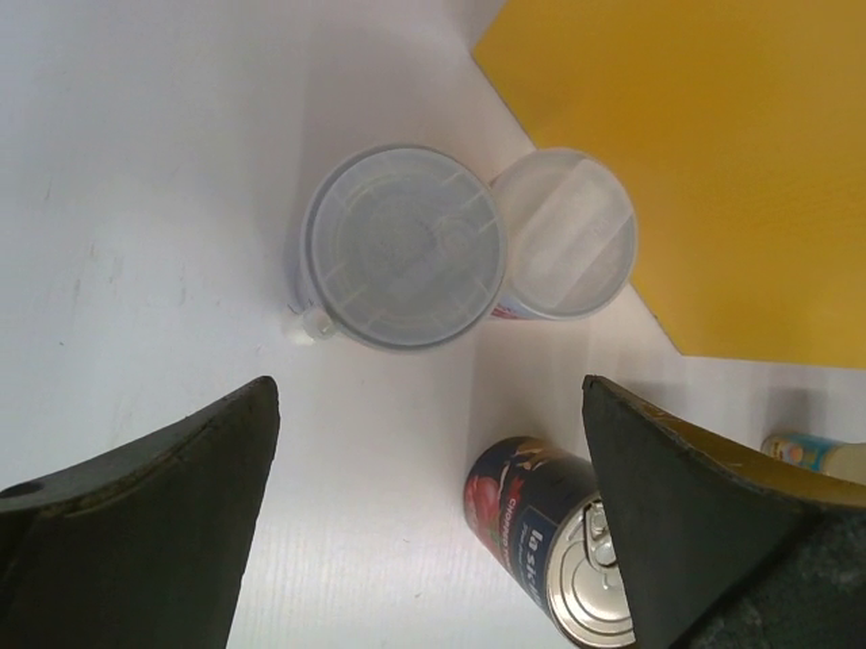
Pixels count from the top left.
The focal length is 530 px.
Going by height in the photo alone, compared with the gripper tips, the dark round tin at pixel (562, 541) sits lower.
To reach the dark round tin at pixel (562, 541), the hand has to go right.
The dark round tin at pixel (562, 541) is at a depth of 21.9 cm.
